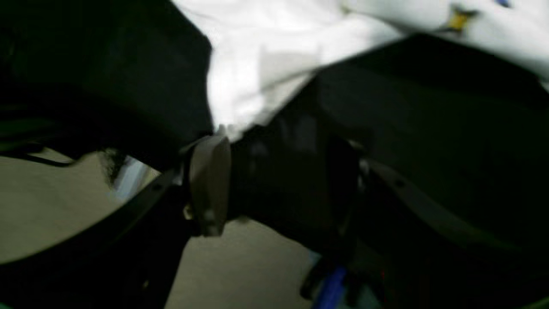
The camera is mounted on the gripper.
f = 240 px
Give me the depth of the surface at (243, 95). 14.9 cm
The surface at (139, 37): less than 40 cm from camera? Yep
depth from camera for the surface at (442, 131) 18.6 cm
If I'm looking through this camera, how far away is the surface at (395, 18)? 14.7 cm
